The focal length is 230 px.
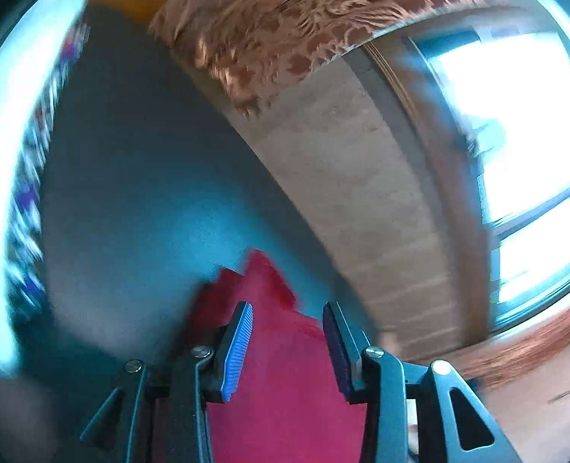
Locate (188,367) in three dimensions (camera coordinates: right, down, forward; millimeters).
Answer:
(-31, 43, 61)

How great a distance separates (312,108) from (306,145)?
0.097 meters

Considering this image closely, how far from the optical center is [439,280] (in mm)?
699

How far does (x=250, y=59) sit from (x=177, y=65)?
0.505ft

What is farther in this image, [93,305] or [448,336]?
[448,336]

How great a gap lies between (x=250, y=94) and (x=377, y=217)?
0.459 meters

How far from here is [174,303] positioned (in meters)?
0.204

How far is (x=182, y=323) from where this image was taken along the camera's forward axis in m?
0.201

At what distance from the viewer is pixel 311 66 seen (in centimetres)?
31.3

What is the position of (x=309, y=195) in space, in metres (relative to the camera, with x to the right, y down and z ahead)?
(0.067, -0.100, 0.634)

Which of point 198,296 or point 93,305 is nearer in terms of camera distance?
point 93,305

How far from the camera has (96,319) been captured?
0.439 feet

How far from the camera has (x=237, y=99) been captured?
0.377 metres

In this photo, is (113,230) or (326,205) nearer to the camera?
(113,230)

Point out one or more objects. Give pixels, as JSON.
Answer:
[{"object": "bright window", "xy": [519, 133]}, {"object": "brown patterned fabric", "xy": [273, 38]}, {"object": "dark red garment", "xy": [285, 378]}]

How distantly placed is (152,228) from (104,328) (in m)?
0.114

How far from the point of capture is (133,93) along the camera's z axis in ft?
0.800

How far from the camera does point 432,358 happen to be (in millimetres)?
874
